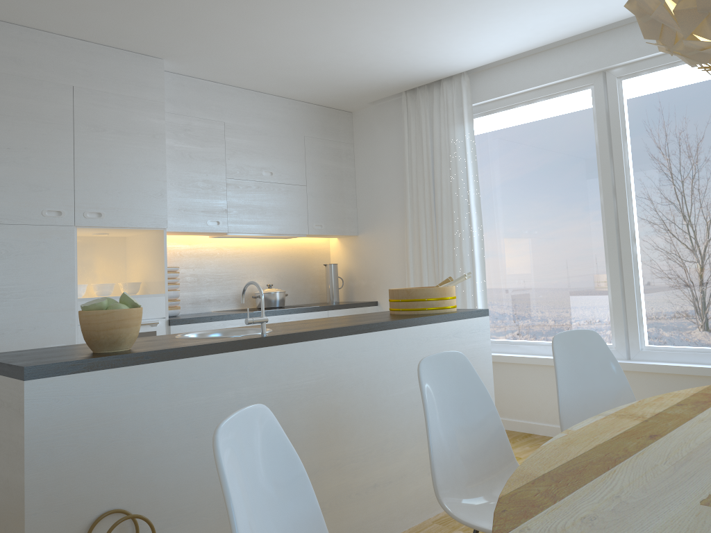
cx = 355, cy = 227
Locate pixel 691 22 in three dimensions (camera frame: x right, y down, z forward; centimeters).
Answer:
(77, -47, 141)

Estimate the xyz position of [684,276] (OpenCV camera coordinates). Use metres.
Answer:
(2.02, 0.30, 3.77)

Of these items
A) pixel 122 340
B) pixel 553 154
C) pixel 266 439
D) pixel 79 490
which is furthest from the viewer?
pixel 553 154

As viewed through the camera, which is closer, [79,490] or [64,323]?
[79,490]

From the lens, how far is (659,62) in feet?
12.7

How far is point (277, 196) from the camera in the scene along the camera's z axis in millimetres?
5004

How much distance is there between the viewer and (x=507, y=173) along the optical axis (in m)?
4.66

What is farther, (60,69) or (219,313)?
(219,313)

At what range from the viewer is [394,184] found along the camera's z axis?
5339 mm

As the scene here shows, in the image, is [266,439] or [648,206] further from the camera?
[648,206]

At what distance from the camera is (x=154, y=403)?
2.01 meters

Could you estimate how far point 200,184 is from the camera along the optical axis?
4.50 meters

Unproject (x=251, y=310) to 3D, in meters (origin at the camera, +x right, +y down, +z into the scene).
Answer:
(-0.80, 0.63, 4.70)

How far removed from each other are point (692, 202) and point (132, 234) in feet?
12.0

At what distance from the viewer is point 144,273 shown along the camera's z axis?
424 centimetres

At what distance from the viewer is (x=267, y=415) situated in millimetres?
1336

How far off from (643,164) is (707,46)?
8.88ft

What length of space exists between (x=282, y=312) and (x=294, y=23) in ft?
6.99

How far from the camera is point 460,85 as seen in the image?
483 cm

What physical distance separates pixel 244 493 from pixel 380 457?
1.69 m

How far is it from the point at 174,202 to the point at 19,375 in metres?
2.66

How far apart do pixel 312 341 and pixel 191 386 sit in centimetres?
56

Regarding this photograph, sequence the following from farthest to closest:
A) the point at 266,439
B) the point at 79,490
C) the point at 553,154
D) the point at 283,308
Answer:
the point at 283,308 → the point at 553,154 → the point at 79,490 → the point at 266,439
